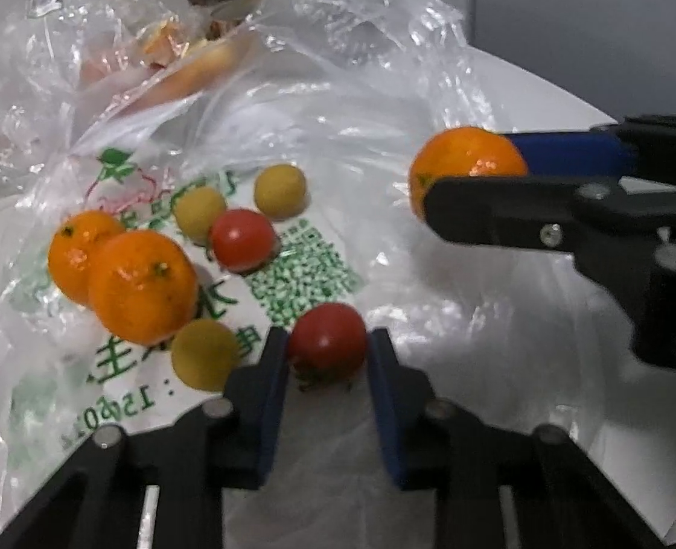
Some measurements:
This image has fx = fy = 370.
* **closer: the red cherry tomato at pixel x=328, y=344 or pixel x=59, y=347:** the red cherry tomato at pixel x=328, y=344
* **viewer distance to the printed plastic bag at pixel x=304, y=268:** 16.1 cm
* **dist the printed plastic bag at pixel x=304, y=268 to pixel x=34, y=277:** 15.4 cm
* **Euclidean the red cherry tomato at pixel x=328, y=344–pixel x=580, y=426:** 9.6 cm
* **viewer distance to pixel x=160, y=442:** 6.9 cm
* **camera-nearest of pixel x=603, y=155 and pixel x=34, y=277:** pixel x=603, y=155
